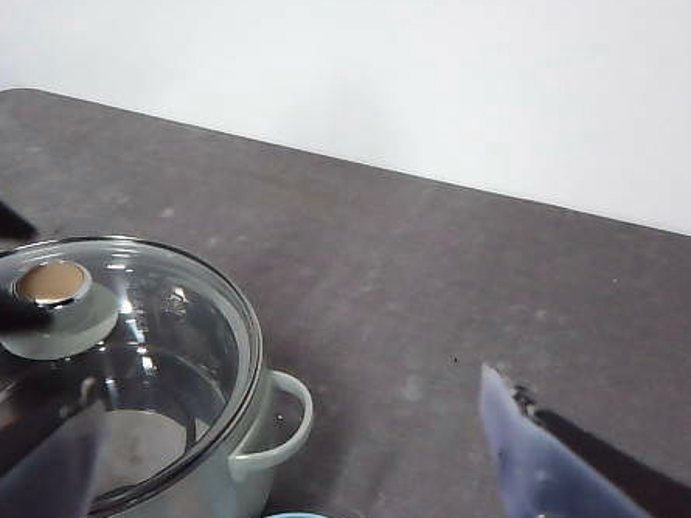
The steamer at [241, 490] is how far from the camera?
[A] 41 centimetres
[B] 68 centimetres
A
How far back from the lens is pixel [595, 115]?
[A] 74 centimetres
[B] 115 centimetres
A
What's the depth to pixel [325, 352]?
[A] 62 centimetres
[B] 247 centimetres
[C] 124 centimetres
A
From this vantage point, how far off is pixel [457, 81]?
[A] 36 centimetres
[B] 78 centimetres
B
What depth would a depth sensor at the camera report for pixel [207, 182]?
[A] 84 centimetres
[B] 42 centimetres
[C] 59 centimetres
A
